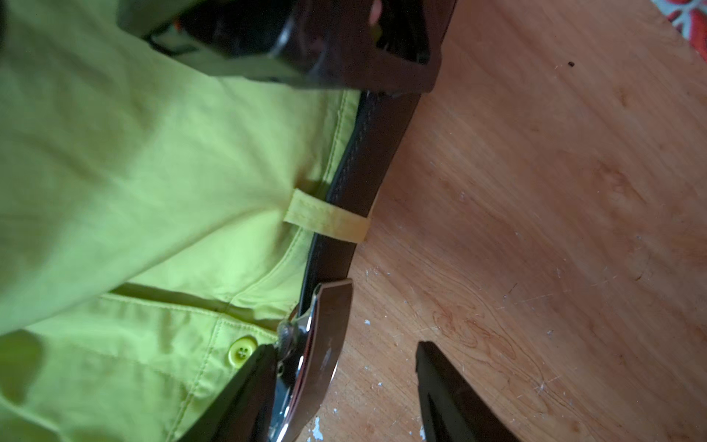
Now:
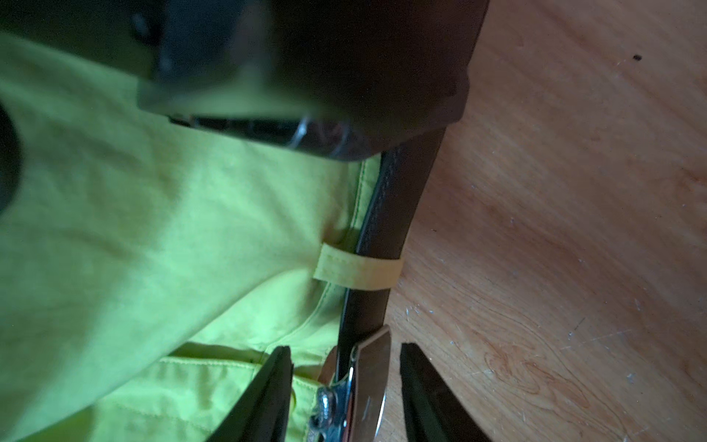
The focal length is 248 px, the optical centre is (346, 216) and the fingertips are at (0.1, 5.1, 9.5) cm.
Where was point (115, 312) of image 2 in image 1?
[76, 233]
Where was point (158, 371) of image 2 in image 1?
[117, 310]
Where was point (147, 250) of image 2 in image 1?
[114, 175]
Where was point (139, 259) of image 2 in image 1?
[105, 183]
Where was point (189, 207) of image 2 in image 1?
[162, 139]
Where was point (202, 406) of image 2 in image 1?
[162, 350]
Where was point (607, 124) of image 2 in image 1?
[544, 118]
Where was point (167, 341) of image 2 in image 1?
[133, 265]
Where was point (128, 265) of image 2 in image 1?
[92, 186]
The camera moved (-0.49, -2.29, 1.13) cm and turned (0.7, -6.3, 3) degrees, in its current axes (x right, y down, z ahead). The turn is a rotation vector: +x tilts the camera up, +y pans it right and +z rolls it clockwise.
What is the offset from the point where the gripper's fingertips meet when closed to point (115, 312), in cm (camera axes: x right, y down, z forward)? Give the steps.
Match in image 1: (76, 233)
Lens distortion: small, but non-square pixels can throw off triangulation
Depth by eye ≈ 10.2 cm
Right of the camera ≈ -9.5 cm
Down from the camera ≈ 3.7 cm
From the fingertips = (right, down, depth) − fingertips = (-9.5, 3.7, 10.2) − (0.1, 5.1, 9.5) = (-9.6, -1.4, 0.7) cm
If I closed now, would that point be between the fingertips? no
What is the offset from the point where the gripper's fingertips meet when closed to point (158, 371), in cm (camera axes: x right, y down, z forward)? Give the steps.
Match in image 1: (117, 310)
Lens distortion: small, but non-square pixels can throw off triangulation
Depth by eye ≈ 13.4 cm
Right of the camera ≈ -10.2 cm
Down from the camera ≈ 7.8 cm
From the fingertips = (right, down, depth) − fingertips = (-10.2, 7.8, 13.4) − (0.1, 5.1, 9.5) = (-10.3, 2.7, 3.9) cm
If I closed now, would that point be between the fingertips? no
